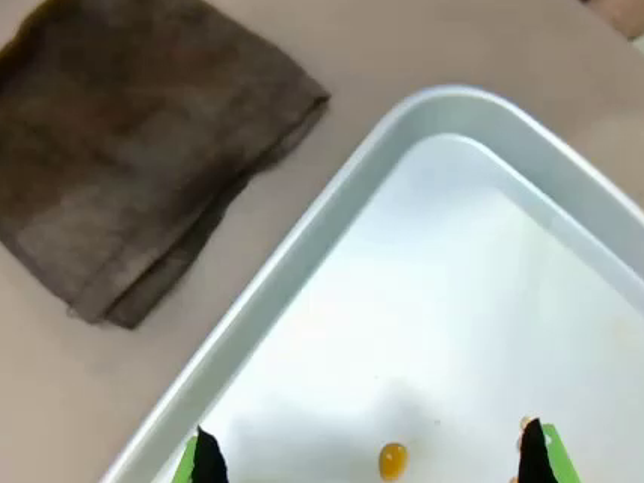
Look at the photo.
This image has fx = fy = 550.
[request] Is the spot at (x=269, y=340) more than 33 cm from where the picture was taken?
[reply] No.
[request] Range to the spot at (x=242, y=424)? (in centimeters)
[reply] Approx. 23.4 cm.
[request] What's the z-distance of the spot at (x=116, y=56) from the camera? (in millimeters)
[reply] Approx. 263 mm.
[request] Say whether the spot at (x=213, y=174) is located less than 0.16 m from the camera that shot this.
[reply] No.
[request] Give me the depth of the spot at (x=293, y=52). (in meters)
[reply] Approx. 0.282 m.
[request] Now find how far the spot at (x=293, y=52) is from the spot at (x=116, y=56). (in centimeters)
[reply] Approx. 9.3 cm.
